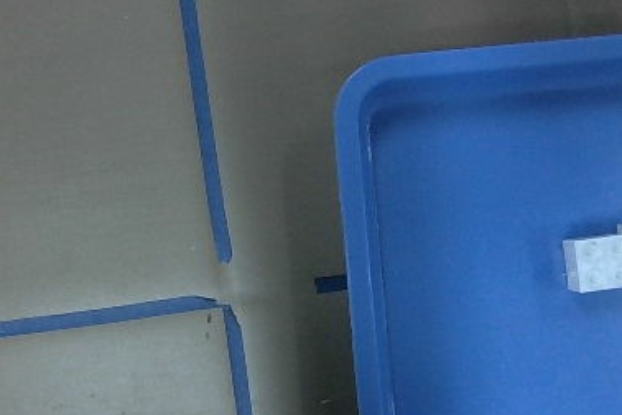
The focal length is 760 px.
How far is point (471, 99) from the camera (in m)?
0.483
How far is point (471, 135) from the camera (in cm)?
48.4
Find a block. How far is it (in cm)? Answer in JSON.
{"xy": [596, 261], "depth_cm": 46.4}
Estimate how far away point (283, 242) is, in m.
0.490
